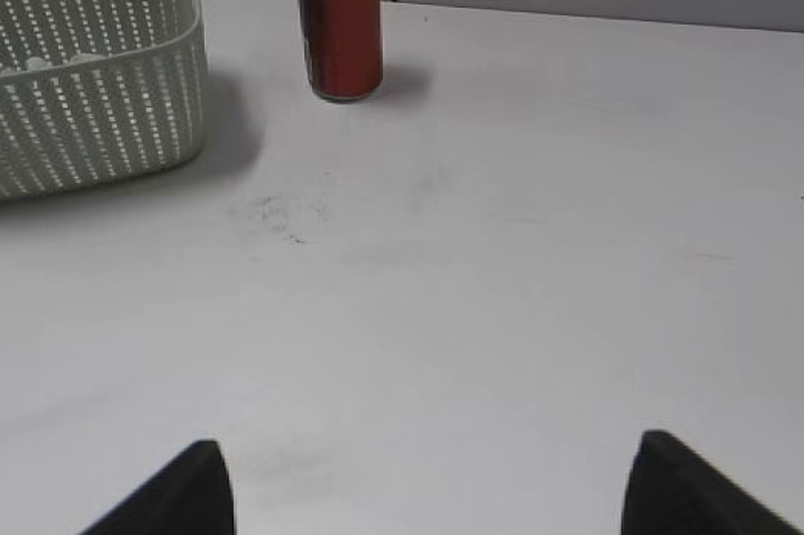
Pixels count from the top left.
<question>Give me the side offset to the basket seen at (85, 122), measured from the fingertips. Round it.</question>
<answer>Left by 19 cm.</answer>
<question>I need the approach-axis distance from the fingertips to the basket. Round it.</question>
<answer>36 cm.</answer>
